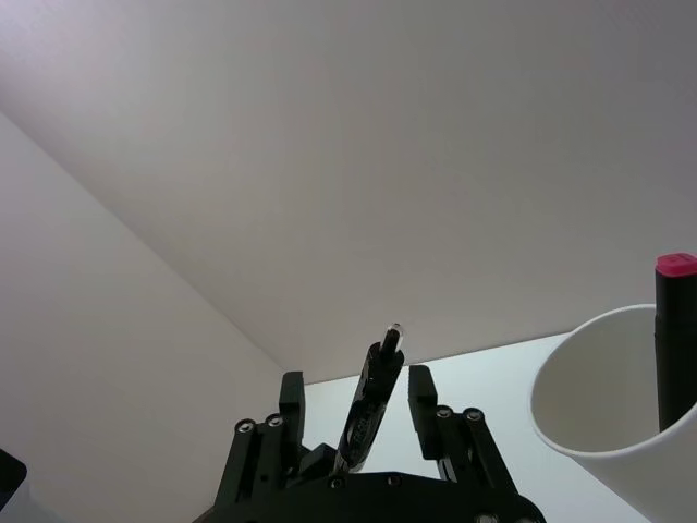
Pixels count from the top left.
> Judging from the image, how far is the surface at (475,49) from the surface at (256,309)? I need it in m. A rough figure will do. Answer in a sentence.
The real-world distance between the surface at (475,49) and the surface at (256,309) is approximately 0.56 m.
> In this picture, how far from the camera is the surface at (375,100)? I need it in m. A rough figure will do. Tell me briefly.
The scene depth at the surface at (375,100) is 0.35 m.
> what's the real distance the surface at (440,292) to the surface at (633,293)
I need it in m. A rough figure will do. Answer in a sentence.
Taking depth into account, the surface at (440,292) and the surface at (633,293) are 0.18 m apart.
